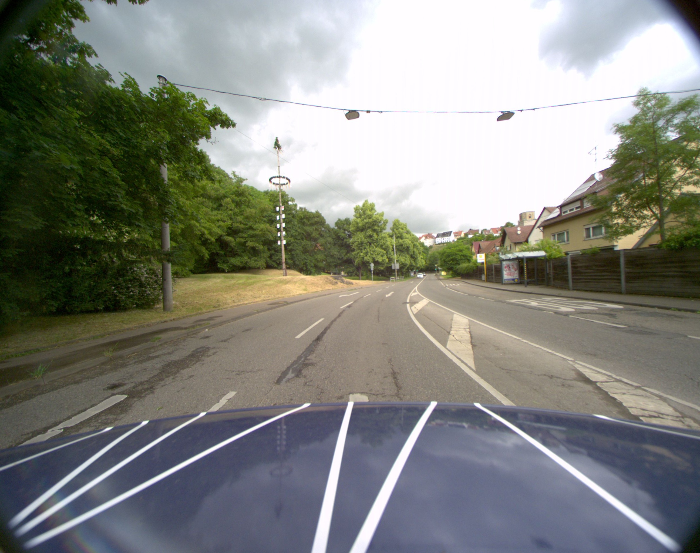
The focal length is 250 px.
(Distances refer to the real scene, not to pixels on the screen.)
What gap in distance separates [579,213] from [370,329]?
29.3 metres

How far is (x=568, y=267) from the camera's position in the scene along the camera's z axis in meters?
14.6

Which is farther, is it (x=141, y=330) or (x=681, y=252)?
(x=681, y=252)

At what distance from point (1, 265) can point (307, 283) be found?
21.4 meters

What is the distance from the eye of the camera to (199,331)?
24.6 ft

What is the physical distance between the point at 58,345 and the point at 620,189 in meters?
21.2

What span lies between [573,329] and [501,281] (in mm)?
20996

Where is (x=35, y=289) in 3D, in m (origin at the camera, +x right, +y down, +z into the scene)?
(-8.70, 0.28, 6.78)

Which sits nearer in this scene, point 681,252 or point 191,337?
point 191,337

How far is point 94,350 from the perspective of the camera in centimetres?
595

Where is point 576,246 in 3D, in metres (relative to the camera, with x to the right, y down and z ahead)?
(23.78, -3.46, 25.93)

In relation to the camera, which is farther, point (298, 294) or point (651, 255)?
point (298, 294)

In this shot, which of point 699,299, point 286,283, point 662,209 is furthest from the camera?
point 286,283

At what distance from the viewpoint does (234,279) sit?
26.7 metres

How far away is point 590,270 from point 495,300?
4.86 m

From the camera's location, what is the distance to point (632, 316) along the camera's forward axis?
26.3 ft

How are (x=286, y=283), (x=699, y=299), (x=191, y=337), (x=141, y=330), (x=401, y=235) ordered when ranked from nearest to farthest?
1. (x=191, y=337)
2. (x=141, y=330)
3. (x=699, y=299)
4. (x=286, y=283)
5. (x=401, y=235)

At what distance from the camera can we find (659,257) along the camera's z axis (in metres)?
9.90

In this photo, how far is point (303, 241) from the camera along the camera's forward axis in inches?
1965

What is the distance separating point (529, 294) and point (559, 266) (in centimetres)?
338

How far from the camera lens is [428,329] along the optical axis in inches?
292

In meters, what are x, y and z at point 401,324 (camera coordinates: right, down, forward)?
(1.70, 1.53, 8.28)

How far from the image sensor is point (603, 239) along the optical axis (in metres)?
12.4
